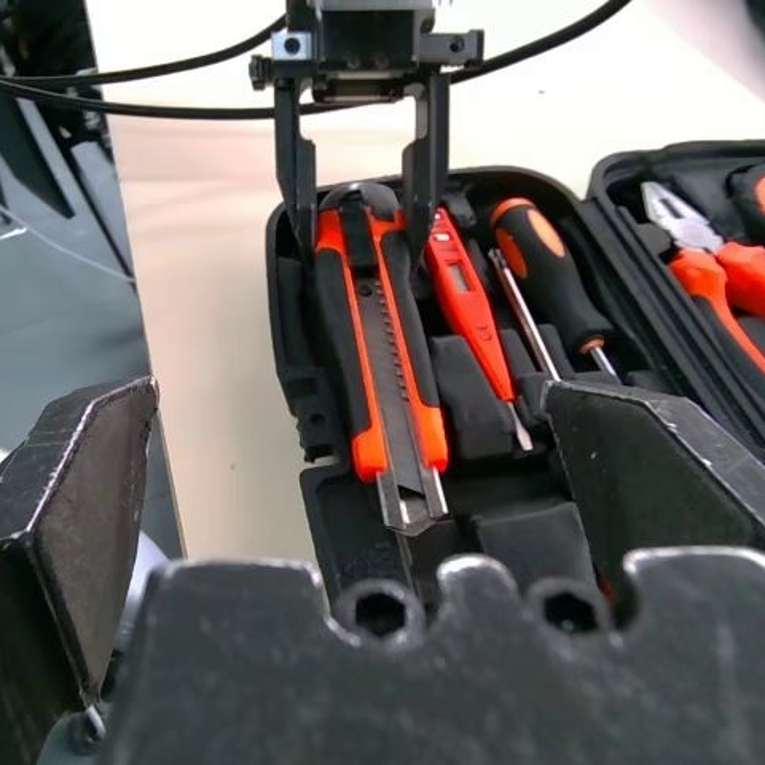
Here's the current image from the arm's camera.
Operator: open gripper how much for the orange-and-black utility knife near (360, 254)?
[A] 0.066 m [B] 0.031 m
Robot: [B]
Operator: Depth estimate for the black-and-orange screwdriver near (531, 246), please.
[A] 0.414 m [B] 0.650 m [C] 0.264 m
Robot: [C]
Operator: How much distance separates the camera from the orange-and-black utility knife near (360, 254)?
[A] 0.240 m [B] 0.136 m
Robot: [A]
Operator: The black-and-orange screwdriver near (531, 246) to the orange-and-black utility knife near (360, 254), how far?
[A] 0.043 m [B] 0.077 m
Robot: [B]
